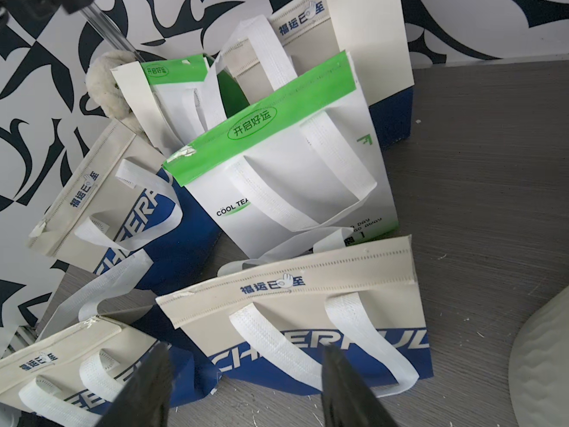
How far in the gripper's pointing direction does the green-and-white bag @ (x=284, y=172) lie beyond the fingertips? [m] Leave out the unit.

0.187

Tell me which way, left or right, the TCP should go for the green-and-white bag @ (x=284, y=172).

right

